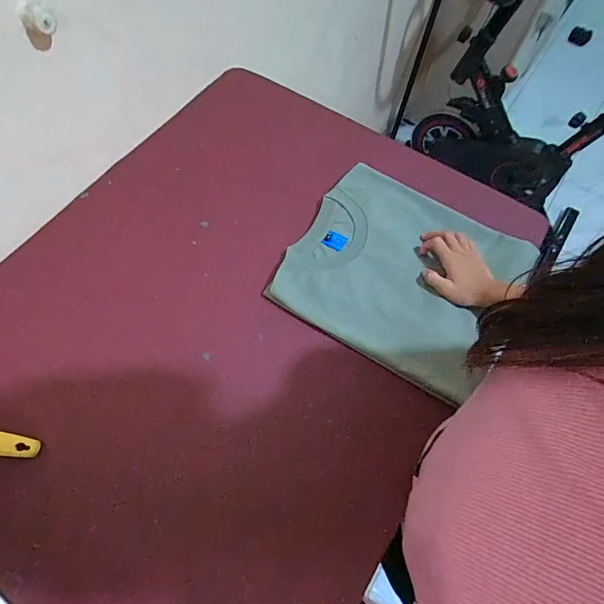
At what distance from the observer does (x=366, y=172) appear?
625 mm

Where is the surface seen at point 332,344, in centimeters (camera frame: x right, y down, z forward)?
(4.1, 5.8, 53.4)

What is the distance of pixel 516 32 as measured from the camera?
132.8 centimetres

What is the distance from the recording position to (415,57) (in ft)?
5.929

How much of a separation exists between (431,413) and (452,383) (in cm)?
4.5

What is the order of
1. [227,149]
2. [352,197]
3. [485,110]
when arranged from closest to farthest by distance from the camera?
1. [352,197]
2. [227,149]
3. [485,110]

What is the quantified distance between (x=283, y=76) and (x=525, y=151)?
0.955m

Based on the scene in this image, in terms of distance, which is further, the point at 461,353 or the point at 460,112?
the point at 460,112

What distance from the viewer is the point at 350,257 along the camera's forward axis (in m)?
0.578

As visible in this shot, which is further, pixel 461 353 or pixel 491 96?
pixel 491 96

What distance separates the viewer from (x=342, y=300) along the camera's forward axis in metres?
0.553

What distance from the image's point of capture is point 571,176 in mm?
1741

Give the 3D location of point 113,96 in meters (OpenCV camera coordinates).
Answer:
(-0.370, -0.403, 0.768)

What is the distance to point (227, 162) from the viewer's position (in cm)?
76.5

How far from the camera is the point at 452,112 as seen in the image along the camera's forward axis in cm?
152.8

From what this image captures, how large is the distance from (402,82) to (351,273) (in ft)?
5.644

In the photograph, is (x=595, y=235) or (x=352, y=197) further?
(x=595, y=235)

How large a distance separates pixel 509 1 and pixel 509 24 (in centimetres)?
9.3

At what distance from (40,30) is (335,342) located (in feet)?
1.691

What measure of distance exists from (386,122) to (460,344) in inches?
75.25

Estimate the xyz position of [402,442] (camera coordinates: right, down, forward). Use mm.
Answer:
(129, 181, 502)

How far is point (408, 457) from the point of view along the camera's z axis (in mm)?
495

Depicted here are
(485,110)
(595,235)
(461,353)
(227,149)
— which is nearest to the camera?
(461,353)
